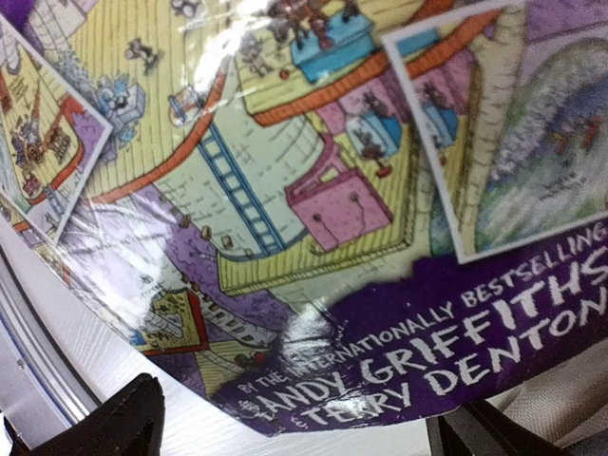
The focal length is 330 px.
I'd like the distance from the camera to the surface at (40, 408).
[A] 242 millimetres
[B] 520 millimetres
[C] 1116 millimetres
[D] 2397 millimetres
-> A
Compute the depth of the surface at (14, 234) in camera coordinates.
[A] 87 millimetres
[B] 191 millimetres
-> B
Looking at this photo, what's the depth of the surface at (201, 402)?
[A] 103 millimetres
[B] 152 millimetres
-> B
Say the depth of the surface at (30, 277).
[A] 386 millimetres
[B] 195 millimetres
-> B
